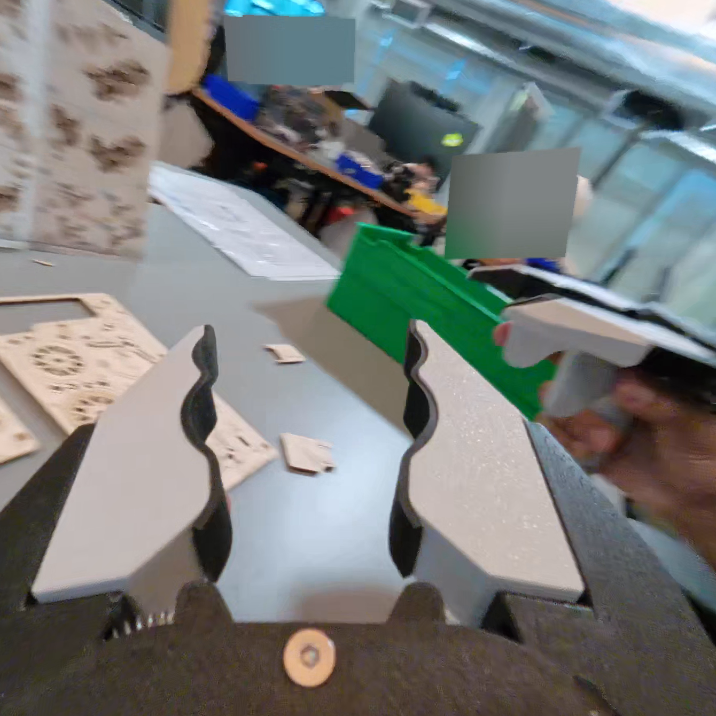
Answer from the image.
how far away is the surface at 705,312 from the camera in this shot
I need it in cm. Roughly 528.2cm from the viewpoint.
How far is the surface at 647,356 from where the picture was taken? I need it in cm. 21.2cm or so.
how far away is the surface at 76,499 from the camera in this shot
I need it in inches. Depth: 2.7in.
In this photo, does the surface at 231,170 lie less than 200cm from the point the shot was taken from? No.
